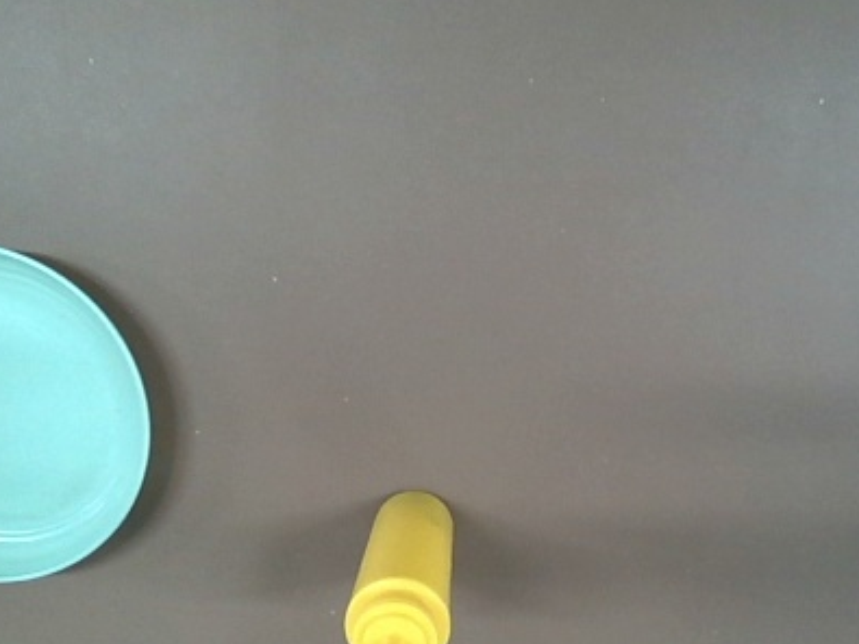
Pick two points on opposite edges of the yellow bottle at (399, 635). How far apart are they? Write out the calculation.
True size ≈ 4.7 cm
Edge pixels: (347, 641), (451, 631)
Size in the image = √((451 - 347)² + (641 - 631)²) = 104 px
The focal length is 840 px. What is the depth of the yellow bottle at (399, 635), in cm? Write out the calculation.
Depth = focal length · true size / size in the image = 840 · 4.7 / 104 = 38.0 cm
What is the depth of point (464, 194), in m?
0.468
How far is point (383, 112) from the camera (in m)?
0.458
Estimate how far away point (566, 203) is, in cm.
46.9
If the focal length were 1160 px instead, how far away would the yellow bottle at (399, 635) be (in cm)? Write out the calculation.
Depth = focal length · true size / size in the image = 1160 · 4.7 / 104 = 52.4 cm
